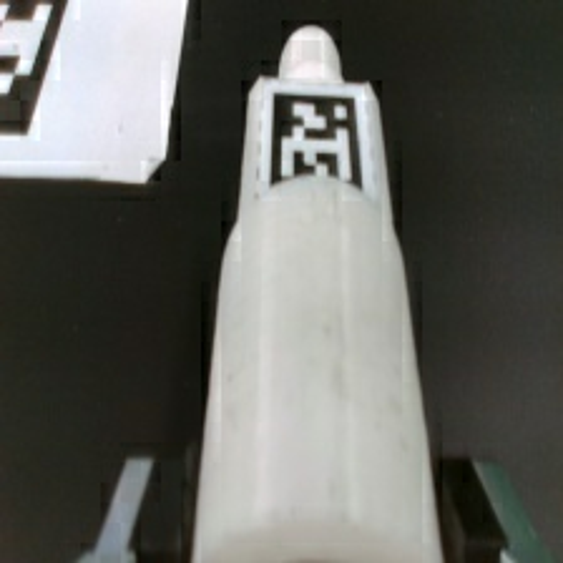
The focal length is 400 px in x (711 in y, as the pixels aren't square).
Prompt: What is the depth separation between the spot at pixel (541, 275) and the spot at pixel (453, 76), the farther of the two? No need to be exact. Spell it out.
Response: Three centimetres.

Prompt: Guess how far the spot at pixel (476, 423) is from the lens. No need to be exact. Spell it out.
Response: Eleven centimetres.

Prompt: Can you tell how far the spot at pixel (524, 300) is from the camera? No need to be exact. Spell it out.
Response: Twelve centimetres.

Prompt: What's the z-distance of the spot at pixel (6, 350) from the camera? No need to be exact. Spell it out.
Response: Twelve centimetres.

